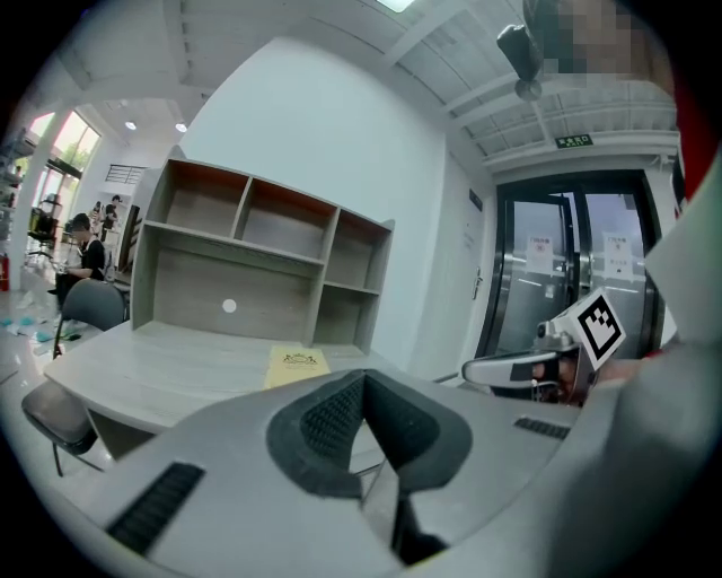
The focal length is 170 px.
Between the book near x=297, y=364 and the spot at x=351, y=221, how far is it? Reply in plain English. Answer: Straight-line distance, the spot at x=351, y=221 to the book near x=297, y=364: 538 millimeters.
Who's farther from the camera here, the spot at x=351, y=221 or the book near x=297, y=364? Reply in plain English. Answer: Of the spot at x=351, y=221 and the book near x=297, y=364, the one with the larger depth is the spot at x=351, y=221.
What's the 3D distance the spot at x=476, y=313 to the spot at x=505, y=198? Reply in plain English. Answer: Measured in 3D, the distance from the spot at x=476, y=313 to the spot at x=505, y=198 is 1430 millimeters.
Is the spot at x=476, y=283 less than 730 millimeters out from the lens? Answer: nope
